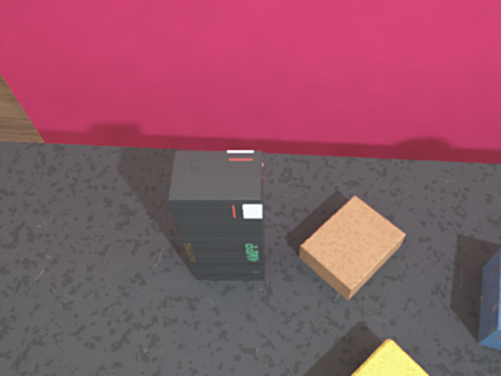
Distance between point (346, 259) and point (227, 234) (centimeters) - 10.6 centimeters
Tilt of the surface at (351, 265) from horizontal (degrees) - 0 degrees
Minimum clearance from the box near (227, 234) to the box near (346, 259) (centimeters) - 2.9 centimeters
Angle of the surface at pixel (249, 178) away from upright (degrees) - 90 degrees
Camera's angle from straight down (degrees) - 34 degrees
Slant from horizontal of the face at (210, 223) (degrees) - 90 degrees
